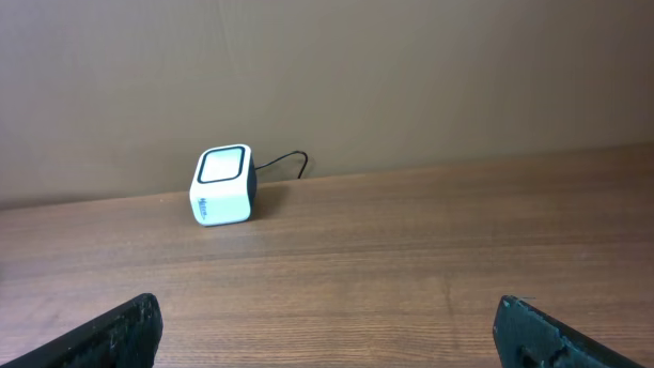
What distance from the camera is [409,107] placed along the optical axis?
0.59 meters

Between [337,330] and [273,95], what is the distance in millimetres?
415

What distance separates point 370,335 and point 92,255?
437mm

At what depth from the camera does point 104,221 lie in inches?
23.96

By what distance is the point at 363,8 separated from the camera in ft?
1.73

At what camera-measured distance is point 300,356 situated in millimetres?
301

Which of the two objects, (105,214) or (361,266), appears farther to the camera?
(105,214)

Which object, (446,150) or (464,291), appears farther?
(446,150)

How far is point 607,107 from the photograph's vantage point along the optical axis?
0.56 meters

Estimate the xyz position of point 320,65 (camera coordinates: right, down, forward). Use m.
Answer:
(-0.011, -0.195, 0.571)

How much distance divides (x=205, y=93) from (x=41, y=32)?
0.29 m

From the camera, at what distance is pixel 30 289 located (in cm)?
45.5

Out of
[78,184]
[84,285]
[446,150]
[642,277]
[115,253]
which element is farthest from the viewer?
[78,184]

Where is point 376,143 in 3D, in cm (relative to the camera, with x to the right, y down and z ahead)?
(8.9, -7.2, 62.0)

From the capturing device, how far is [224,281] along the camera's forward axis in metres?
0.41

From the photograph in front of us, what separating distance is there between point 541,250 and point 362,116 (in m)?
0.34

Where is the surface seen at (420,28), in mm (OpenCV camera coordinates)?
(145, -241, 533)

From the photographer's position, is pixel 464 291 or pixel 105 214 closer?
pixel 464 291

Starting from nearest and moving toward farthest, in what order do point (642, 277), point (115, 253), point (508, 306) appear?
1. point (508, 306)
2. point (642, 277)
3. point (115, 253)

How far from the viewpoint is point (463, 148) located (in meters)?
0.61

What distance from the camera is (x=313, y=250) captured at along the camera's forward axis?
0.44 m

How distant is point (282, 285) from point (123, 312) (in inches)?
12.64

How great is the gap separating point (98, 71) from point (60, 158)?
217 mm
